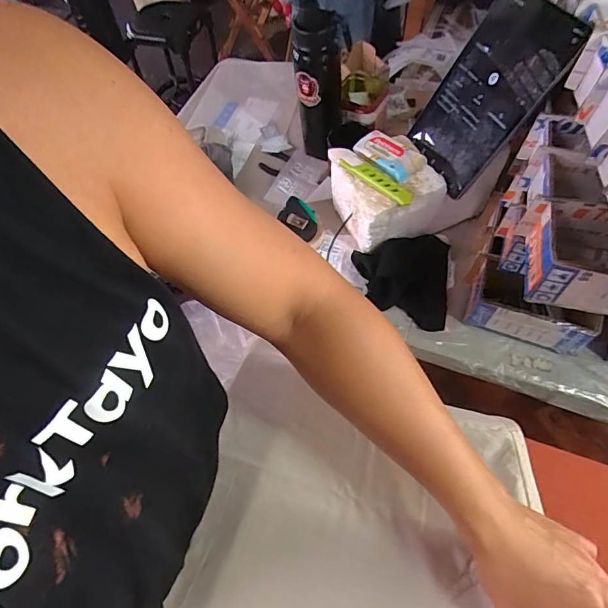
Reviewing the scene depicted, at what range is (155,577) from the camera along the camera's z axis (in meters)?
0.326

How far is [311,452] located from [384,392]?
16.0 cm

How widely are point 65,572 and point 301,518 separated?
0.238m

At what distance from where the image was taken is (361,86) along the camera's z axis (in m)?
0.850

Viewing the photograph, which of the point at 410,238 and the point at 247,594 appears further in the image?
the point at 410,238

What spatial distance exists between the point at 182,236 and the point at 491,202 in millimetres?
588

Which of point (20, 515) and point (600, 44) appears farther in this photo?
point (600, 44)

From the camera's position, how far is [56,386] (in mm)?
196

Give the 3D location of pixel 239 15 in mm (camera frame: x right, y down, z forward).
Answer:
(-305, -1361, 1974)

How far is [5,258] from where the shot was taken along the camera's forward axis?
6.86 inches

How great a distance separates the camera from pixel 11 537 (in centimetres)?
19.4

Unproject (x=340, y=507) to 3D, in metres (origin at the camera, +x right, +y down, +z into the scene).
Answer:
(0.036, 0.199, 0.423)

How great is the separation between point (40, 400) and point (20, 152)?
0.110 m

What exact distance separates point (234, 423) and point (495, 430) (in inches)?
10.89

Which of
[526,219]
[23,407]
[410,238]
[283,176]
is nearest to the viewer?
[23,407]

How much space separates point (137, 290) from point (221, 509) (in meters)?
0.300

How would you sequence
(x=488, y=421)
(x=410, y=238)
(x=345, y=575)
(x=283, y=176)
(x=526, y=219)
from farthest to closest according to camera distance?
(x=283, y=176), (x=410, y=238), (x=526, y=219), (x=488, y=421), (x=345, y=575)

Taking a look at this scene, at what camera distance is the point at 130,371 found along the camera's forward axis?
235mm

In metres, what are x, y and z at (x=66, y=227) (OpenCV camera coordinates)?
(-0.108, -0.035, 0.193)

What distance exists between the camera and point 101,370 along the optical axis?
0.711 feet

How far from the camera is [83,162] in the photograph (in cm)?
20.4

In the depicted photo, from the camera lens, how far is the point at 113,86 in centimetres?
21.6
